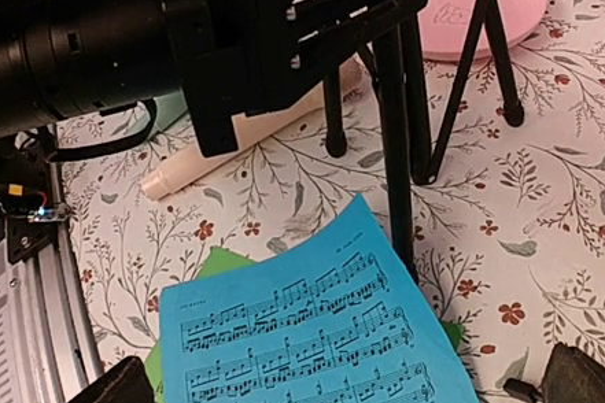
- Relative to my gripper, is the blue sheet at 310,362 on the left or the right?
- Left for the blue sheet at 310,362.
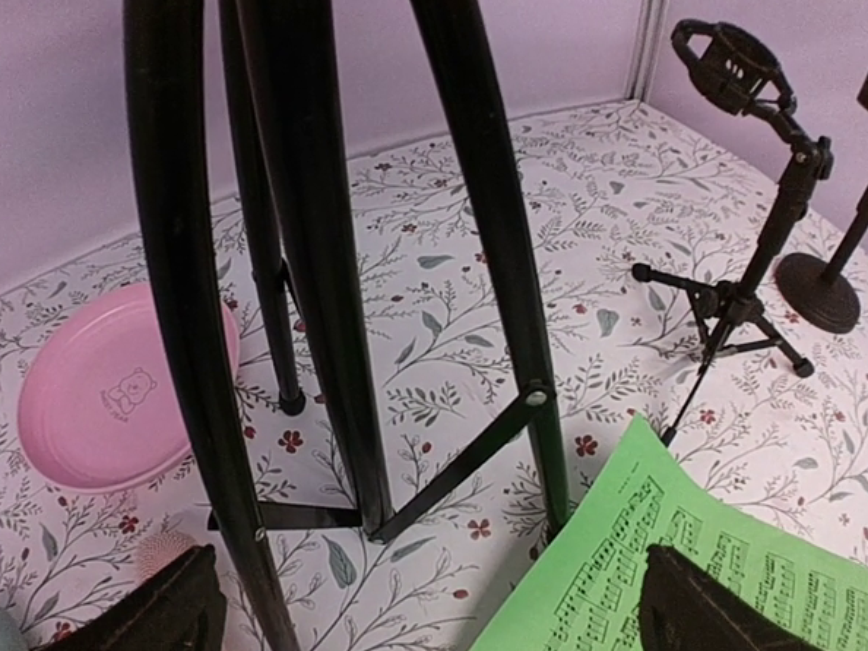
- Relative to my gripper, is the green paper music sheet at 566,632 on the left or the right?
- Right for the green paper music sheet at 566,632.
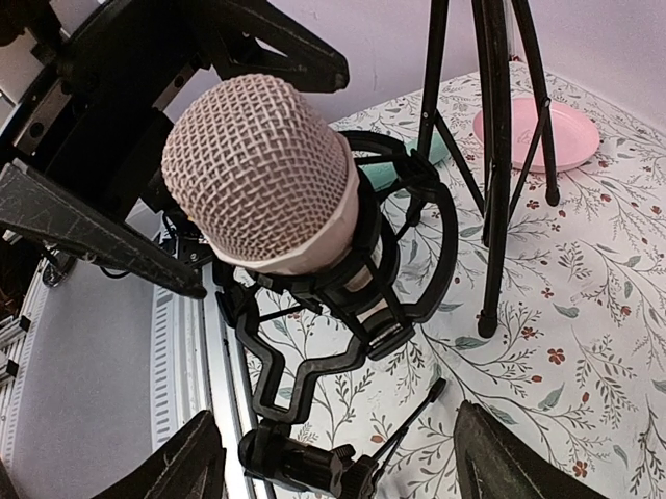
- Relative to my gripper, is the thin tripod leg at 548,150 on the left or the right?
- Right for the thin tripod leg at 548,150.
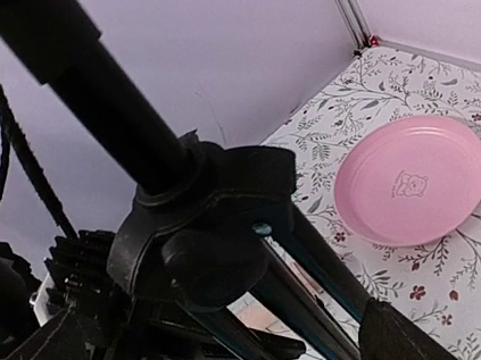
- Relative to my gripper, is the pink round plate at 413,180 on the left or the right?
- Right for the pink round plate at 413,180.
